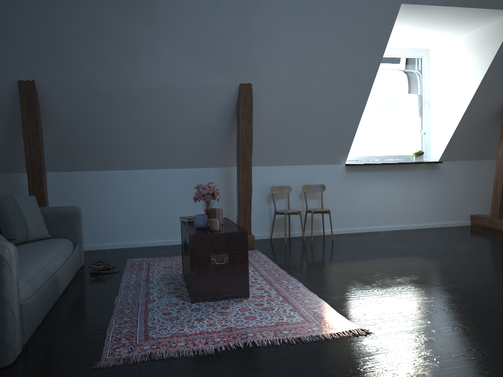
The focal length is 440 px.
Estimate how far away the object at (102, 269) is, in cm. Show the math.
Edges: (89, 271), (119, 270)
Actual size ≈ 27.8 cm
Size in pixels = √((119 − 89)² + (271 − 270)²) = 30 px
Depth = focal length × actual size ÷ size in pixels = 440 × 27.8 ÷ 30 = 407.7 cm
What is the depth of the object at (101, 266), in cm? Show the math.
Edges: (90, 268), (115, 266)
Actual size ≈ 23.9 cm
Size in pixels = √((115 − 90)² + (268 − 266)²) = 25 px
Depth = focal length × actual size ÷ size in pixels = 440 × 23.9 ÷ 25 = 420.6 cm
